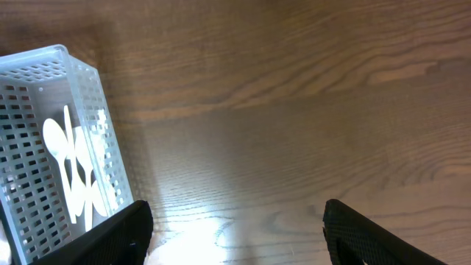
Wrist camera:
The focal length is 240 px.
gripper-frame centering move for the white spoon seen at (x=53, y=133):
0.270 m left and 0.078 m down
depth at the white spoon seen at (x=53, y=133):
0.352 m
